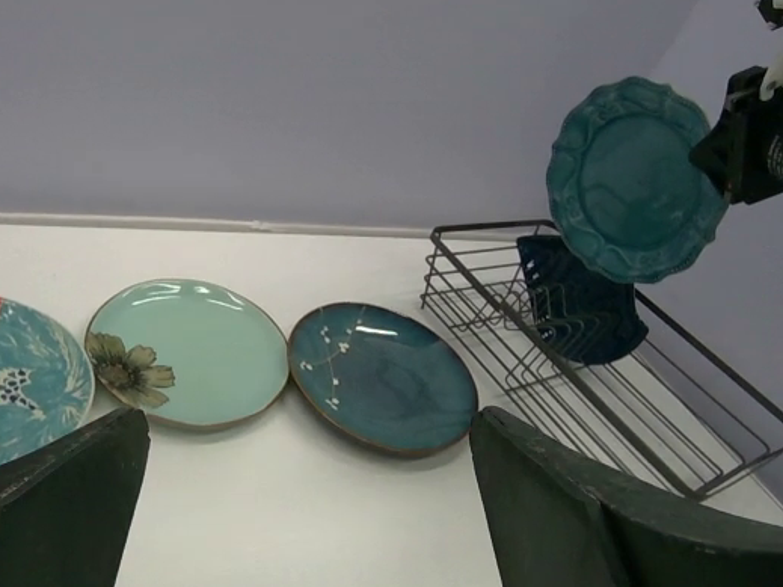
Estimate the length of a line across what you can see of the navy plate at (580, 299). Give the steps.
Real span ≈ 16.7 cm
Opposite edges: (561, 241), (605, 364)
Span in the image = √((605 − 561)² + (364 − 241)²) = 131 px
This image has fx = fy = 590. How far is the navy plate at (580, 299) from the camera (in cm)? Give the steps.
Distance = focal length × real span / span in the image = 590 × 16.7 / 131 = 75.2 cm
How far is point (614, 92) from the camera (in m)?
0.58
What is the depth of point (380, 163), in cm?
82.2
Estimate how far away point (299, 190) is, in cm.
80.4
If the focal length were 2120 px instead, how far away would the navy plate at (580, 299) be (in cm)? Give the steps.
Distance = focal length × real span / span in the image = 2120 × 16.7 / 131 = 270.3 cm
